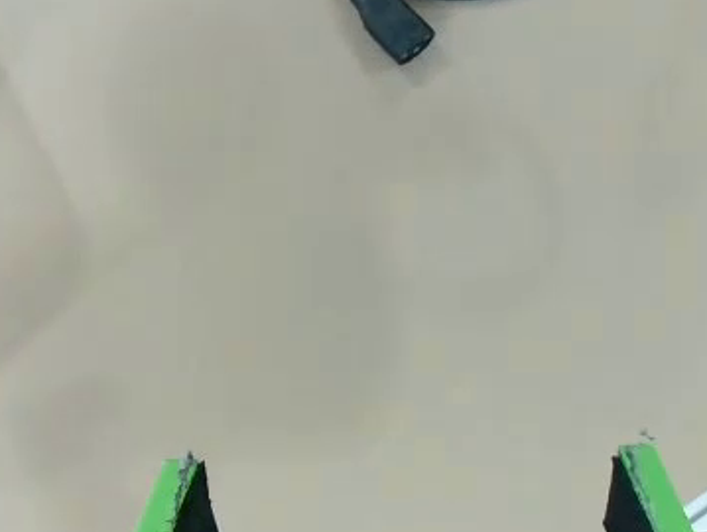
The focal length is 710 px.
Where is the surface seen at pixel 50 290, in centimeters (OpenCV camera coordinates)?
(-16.1, 1.2, 35.5)

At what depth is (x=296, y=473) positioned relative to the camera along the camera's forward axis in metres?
0.35

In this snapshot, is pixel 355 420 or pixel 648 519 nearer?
pixel 648 519

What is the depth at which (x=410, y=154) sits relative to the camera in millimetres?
342

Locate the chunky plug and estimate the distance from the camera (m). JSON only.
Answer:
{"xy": [390, 20], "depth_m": 0.324}

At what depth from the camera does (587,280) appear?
342mm

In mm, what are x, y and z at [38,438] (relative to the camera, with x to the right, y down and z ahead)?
(-175, 93, 360)

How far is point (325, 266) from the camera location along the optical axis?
34.7 centimetres

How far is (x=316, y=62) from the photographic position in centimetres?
34.2

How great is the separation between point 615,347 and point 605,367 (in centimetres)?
1.1

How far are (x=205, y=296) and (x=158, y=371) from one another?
0.153 feet

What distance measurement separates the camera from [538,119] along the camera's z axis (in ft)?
1.11

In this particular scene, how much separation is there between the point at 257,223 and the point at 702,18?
0.839 feet

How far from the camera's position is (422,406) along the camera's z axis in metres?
0.35

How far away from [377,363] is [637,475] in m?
0.23

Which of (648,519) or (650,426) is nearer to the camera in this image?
(648,519)

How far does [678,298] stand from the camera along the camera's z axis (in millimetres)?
340
